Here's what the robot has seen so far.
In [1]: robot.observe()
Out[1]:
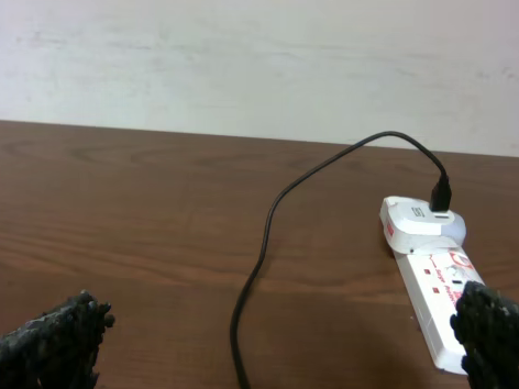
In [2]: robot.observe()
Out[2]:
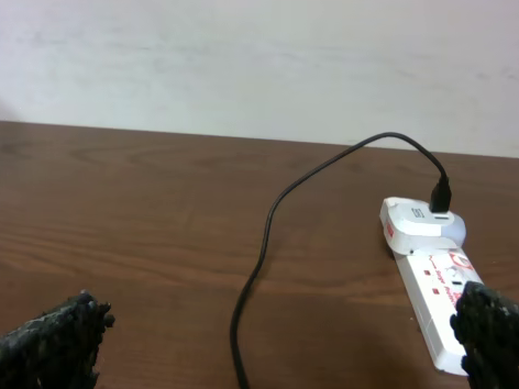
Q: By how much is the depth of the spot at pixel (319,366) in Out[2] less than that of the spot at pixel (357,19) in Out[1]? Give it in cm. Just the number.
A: 24.8
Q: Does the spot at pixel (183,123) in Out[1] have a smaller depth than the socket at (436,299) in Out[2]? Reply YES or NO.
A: NO
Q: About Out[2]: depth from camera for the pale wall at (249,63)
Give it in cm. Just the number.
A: 55.2
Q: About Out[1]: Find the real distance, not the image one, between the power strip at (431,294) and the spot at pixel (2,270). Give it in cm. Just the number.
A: 38.2
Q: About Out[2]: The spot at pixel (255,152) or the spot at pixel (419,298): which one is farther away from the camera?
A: spot at pixel (255,152)
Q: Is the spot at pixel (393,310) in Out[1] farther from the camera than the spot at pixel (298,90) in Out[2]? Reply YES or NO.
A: NO
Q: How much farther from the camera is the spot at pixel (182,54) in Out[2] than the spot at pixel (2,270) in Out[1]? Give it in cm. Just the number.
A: 21.9
